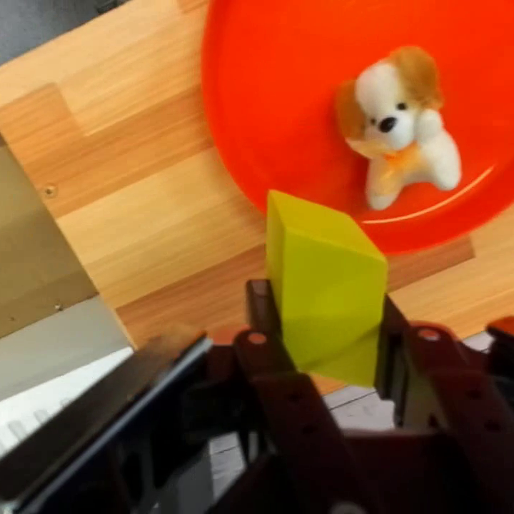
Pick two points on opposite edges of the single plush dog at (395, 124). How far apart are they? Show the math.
True span ~ 5.9 cm
Edges: (377, 61), (413, 184)
Span in pixels = sqrt((413 - 377)**2 + (184 - 61)**2) = 128 px
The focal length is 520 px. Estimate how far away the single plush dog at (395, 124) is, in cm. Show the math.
Distance = focal length * true span / span in pixels = 520 * 5.9 / 128 = 24.0 cm
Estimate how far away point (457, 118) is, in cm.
26.7
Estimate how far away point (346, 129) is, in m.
0.25
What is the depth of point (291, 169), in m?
0.27
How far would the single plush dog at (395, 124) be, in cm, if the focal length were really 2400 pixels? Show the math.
Distance = focal length * true span / span in pixels = 2400 * 5.9 / 128 = 110.6 cm
